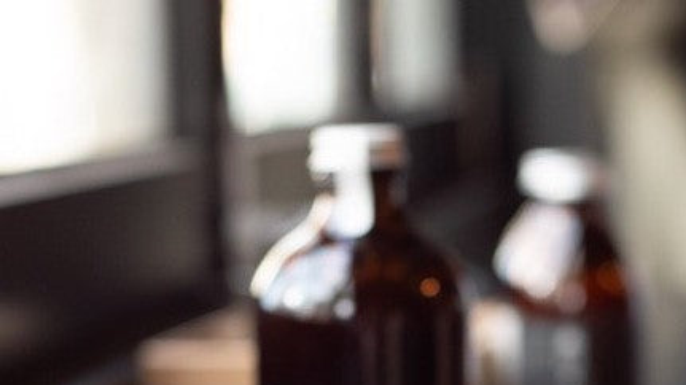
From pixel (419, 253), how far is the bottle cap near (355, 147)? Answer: Somewhere around 1.7 inches.
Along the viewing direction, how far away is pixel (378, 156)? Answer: Pixel (378, 156) sits about 44.4 inches away.
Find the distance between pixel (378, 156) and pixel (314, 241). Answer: Close to 1.4 inches.
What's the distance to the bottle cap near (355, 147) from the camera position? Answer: The depth is 44.4 inches.
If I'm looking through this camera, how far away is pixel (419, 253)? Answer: About 44.7 inches from the camera.
